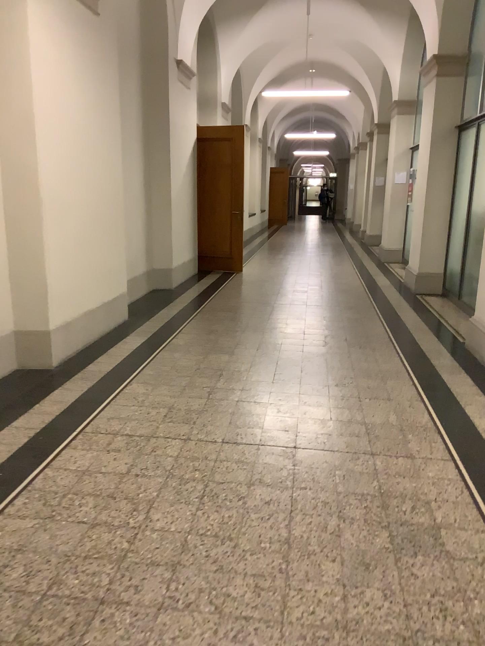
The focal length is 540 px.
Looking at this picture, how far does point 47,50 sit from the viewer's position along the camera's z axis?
3.75m

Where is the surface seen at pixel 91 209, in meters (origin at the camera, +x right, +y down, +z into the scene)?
(-1.31, -0.93, 4.66)

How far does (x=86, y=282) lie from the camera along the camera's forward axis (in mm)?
4672

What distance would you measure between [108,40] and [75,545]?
14.9ft

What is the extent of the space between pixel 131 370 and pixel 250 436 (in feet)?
4.41

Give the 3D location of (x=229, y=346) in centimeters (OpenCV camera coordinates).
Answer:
(-10, 26, 466)

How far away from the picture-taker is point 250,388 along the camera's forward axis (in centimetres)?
371

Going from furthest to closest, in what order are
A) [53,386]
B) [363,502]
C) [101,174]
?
[101,174] > [53,386] > [363,502]

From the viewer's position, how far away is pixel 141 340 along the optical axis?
470 cm

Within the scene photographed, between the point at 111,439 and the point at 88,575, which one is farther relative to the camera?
the point at 111,439

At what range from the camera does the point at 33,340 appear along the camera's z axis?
4004mm

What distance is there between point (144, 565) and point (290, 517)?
0.64 metres

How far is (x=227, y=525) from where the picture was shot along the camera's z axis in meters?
2.19

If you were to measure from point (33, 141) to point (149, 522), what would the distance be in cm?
272

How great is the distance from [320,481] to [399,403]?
1176 mm

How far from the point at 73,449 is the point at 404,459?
1.71 metres

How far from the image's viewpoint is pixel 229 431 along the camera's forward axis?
3.05m

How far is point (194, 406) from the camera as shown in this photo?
11.1 feet

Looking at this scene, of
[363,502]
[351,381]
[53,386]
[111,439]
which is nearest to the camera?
[363,502]

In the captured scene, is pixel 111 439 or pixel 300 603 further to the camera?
pixel 111 439

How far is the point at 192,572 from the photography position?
6.26 ft

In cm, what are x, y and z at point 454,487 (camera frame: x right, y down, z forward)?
(100, 81, 252)
